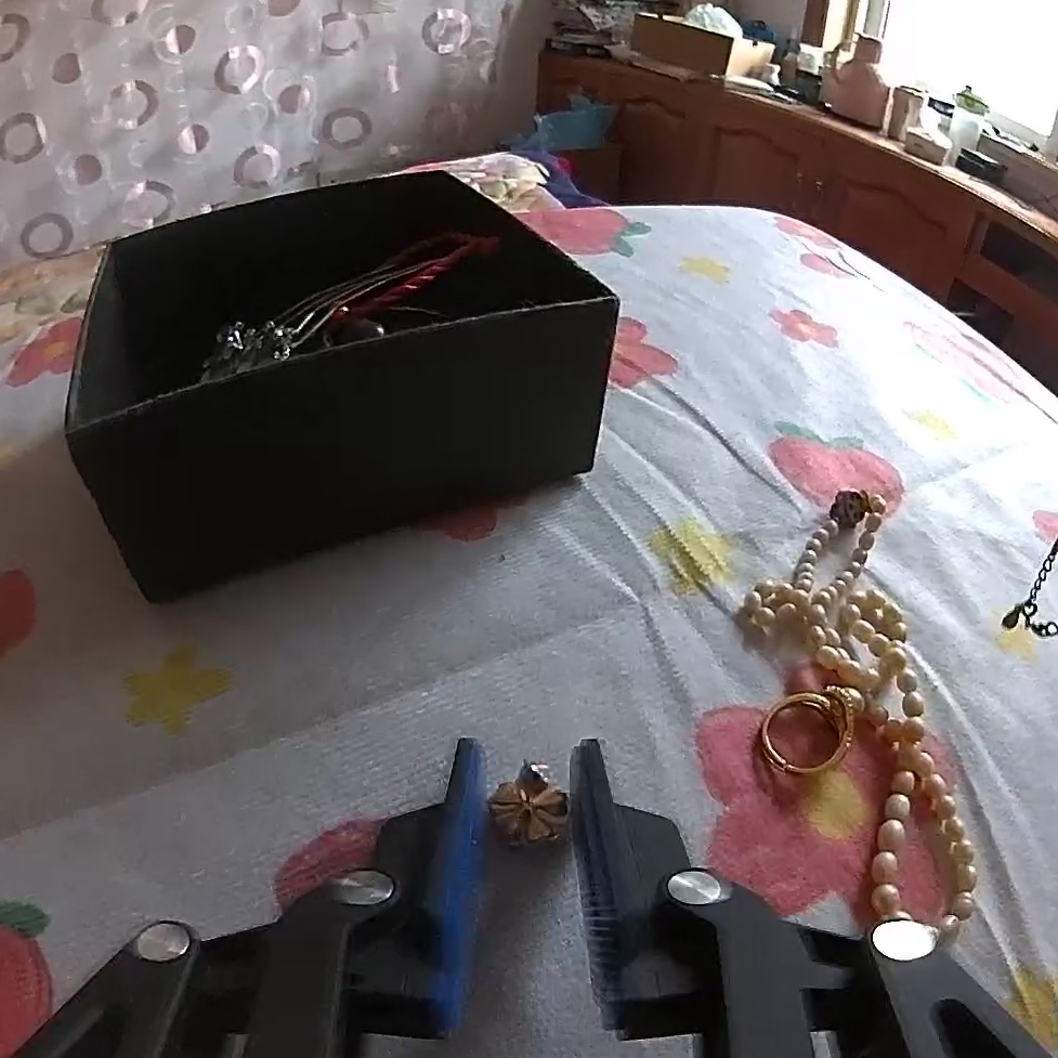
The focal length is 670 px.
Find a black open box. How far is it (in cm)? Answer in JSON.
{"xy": [338, 399], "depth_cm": 13.1}
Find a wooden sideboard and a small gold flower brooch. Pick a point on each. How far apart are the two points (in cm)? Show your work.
Wooden sideboard: at (910, 172), depth ≈ 94.9 cm
Small gold flower brooch: at (531, 817), depth ≈ 12.0 cm
Difference across the image ≈ 114.1 cm
Depth difference = 94.9 - 12.0 = 82.9 cm
Distance = sqrt(difference across the image^2 + depth difference^2) = sqrt(114.1^2 + 82.9^2) = 141.0 cm
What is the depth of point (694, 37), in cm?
120.6
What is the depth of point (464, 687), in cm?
14.3
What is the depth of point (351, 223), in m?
0.21
